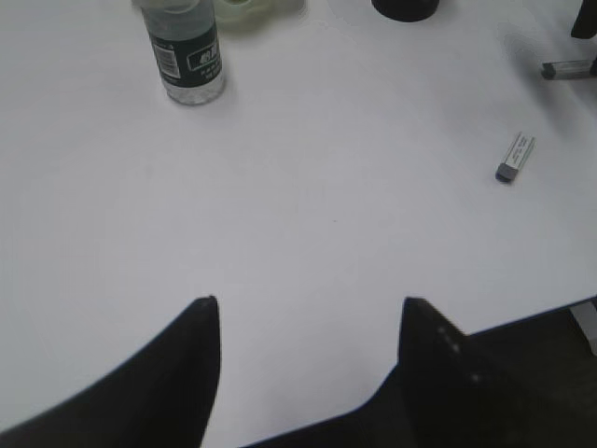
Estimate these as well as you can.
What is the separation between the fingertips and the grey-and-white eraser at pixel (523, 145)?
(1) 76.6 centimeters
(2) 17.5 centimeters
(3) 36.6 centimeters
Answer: (3) 36.6 centimeters
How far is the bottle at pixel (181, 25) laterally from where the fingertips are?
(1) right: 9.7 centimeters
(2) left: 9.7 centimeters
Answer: (2) left: 9.7 centimeters
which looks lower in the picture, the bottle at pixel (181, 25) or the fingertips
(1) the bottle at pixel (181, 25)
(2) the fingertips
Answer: (2) the fingertips
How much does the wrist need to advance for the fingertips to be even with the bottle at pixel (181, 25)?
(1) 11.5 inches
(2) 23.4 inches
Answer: (1) 11.5 inches
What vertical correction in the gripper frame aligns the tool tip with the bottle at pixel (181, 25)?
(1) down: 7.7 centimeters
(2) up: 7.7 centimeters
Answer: (2) up: 7.7 centimeters
